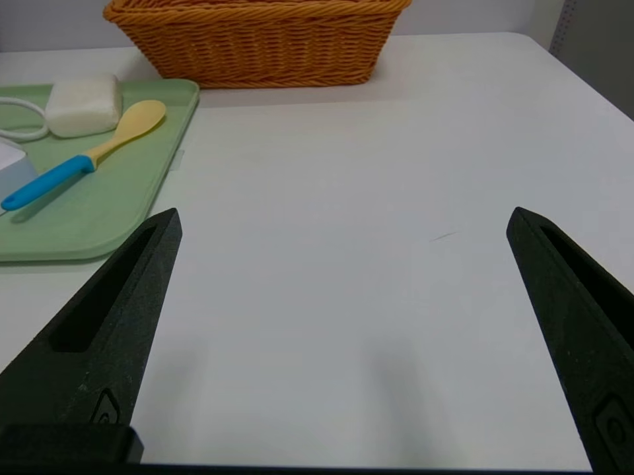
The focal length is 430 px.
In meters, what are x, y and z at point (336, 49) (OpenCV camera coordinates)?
(0.018, -0.183, 0.418)

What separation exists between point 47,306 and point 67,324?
0.628 feet

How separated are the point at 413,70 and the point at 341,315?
0.348m

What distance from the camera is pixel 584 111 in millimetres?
398

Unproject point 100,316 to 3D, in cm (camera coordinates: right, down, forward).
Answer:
(-4.3, 1.6, 8.4)

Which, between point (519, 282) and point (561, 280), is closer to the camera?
point (561, 280)

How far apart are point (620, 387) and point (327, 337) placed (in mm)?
156

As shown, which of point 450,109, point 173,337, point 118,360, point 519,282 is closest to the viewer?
point 118,360

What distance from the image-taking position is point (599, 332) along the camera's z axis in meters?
0.078

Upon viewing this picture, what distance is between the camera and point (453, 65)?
0.487 m

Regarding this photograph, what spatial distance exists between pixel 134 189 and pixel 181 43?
0.178m

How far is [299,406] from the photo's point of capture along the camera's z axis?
192 mm

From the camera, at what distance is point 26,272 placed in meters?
0.255

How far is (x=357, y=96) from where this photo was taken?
431 millimetres

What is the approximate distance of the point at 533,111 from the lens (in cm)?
40.0

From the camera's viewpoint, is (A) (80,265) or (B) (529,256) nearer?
(B) (529,256)

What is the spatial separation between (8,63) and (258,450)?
61.8cm

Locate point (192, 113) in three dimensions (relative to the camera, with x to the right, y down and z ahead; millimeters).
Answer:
(-118, -118, 402)

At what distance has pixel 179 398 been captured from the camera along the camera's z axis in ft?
0.640

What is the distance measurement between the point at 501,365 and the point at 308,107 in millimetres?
296

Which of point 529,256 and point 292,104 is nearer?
point 529,256

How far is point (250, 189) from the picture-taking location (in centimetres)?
31.5

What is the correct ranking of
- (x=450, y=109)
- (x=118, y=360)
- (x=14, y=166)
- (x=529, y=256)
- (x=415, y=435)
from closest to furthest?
(x=118, y=360)
(x=529, y=256)
(x=415, y=435)
(x=14, y=166)
(x=450, y=109)
